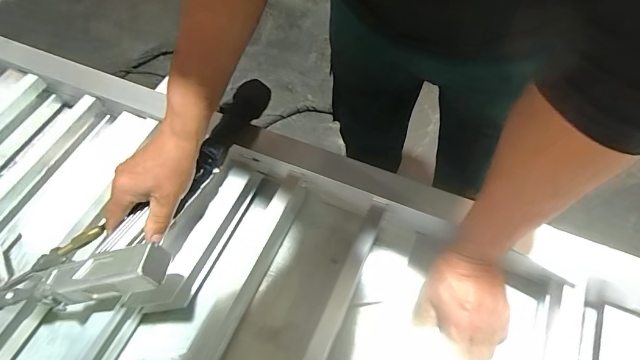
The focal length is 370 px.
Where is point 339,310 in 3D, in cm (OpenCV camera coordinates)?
(2.3, 14.8, 41.1)

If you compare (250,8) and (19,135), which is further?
(19,135)

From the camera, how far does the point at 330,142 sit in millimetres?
1425

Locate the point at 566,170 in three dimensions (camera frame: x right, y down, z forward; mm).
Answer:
(171, -6, 243)

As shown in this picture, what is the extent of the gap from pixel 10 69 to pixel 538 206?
2.631 feet

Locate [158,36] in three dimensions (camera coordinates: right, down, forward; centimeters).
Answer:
(-80.0, -71.3, 188.3)

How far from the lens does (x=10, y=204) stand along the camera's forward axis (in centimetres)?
53.6

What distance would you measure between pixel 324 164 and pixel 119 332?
1.269ft

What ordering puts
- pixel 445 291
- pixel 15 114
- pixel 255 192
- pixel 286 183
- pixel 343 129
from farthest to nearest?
pixel 343 129 > pixel 15 114 > pixel 255 192 > pixel 286 183 > pixel 445 291

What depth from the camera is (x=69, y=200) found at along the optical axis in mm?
594

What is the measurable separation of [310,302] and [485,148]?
1.228 ft

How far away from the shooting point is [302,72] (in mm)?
1524

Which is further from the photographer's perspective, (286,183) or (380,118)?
(380,118)

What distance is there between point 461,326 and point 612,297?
0.777 feet

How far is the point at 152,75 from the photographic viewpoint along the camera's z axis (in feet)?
5.155

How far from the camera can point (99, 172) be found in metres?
0.618

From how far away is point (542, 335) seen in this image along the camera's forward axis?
42.4cm

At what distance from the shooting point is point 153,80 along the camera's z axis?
5.149 feet

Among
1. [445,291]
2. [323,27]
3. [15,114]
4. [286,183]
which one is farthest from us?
[323,27]

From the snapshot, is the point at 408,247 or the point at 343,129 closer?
the point at 408,247

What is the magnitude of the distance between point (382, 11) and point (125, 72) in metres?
1.376

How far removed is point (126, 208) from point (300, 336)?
0.828 feet

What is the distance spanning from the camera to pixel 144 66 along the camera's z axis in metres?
1.571
